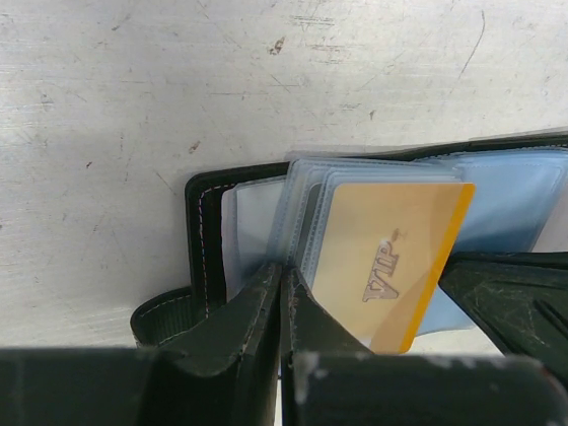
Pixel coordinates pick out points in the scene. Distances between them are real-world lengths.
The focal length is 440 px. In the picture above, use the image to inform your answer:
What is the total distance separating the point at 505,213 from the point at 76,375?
178 mm

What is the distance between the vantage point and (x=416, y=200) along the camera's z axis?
0.493 feet

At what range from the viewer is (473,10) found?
0.13 m

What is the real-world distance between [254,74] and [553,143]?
0.13m

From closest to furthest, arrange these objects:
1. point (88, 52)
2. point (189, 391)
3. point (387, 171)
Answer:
point (189, 391), point (88, 52), point (387, 171)

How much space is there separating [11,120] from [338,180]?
0.09 metres

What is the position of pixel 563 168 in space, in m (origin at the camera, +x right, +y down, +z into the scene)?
(0.113, -0.018, 0.173)

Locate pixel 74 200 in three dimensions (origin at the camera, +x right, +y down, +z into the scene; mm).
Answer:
(-54, -3, 115)

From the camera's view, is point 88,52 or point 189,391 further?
point 88,52

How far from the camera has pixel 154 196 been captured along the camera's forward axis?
0.403 feet

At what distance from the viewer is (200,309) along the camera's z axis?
146 mm

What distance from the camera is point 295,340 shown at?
0.08 m

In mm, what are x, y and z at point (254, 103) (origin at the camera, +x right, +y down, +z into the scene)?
(-8, -29, 118)

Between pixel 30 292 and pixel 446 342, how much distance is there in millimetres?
208

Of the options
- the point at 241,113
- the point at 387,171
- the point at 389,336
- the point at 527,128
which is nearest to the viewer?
the point at 241,113

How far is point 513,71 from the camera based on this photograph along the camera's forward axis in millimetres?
146

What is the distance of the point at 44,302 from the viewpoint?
129mm

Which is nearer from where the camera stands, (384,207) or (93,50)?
(93,50)

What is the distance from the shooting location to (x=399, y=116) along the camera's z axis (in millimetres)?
139

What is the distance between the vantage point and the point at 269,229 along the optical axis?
0.14 metres

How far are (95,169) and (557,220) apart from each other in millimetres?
210

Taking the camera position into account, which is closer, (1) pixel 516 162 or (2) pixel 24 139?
(2) pixel 24 139
